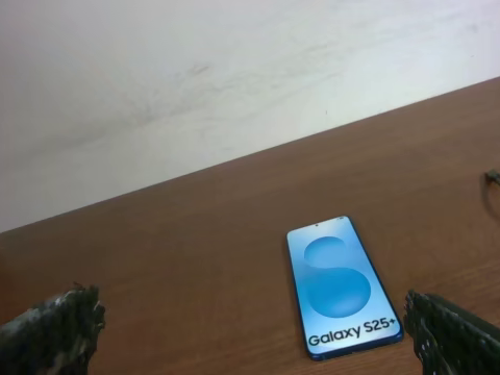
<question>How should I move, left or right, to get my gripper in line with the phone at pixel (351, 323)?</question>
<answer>right</answer>
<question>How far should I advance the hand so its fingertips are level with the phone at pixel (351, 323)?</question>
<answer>129 millimetres</answer>
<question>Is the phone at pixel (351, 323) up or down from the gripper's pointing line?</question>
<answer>down</answer>
